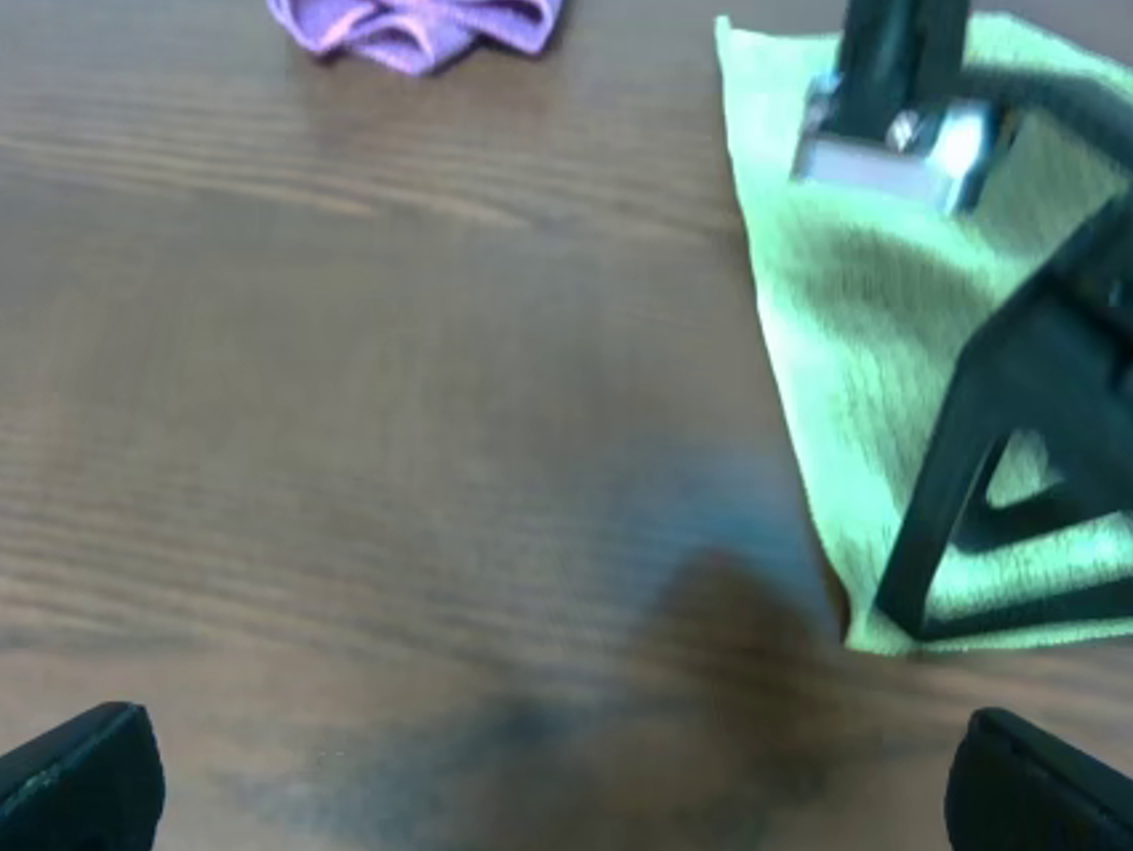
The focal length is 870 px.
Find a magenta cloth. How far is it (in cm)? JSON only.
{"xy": [395, 14], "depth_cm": 37.9}
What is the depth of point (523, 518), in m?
0.272
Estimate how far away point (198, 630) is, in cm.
25.1
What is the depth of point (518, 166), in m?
0.364
